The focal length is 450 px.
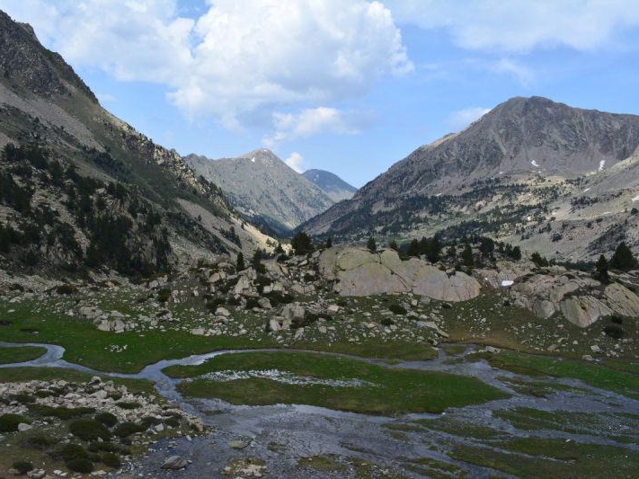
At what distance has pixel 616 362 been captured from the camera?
66.8m

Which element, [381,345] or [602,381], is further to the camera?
[381,345]

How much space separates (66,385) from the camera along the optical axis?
39.9 meters

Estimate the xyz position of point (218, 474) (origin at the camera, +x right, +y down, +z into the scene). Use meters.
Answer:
(-6.08, 14.19, 27.07)

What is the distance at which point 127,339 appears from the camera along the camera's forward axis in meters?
60.7

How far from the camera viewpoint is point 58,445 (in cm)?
2747

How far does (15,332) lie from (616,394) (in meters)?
75.7

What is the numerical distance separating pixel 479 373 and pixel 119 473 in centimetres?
4647

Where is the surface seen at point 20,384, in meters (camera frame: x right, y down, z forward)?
(-25.49, 12.36, 38.20)

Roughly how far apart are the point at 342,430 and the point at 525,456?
45.2ft

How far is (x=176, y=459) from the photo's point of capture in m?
27.6

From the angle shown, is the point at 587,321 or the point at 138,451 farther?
the point at 587,321

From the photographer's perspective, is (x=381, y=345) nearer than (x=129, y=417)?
No

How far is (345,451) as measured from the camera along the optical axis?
32.2 meters

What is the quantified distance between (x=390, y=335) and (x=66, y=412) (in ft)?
165

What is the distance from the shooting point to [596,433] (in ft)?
127

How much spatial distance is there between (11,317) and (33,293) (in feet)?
47.3

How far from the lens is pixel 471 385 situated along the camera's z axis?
51.5 metres

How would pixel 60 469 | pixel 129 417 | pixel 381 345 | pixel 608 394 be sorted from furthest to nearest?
pixel 381 345
pixel 608 394
pixel 129 417
pixel 60 469

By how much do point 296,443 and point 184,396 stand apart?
1515 centimetres

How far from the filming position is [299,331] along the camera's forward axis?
69864mm

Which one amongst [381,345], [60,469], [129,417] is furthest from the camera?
[381,345]

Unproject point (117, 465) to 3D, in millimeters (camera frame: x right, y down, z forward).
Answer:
(-11890, 13342, 26357)
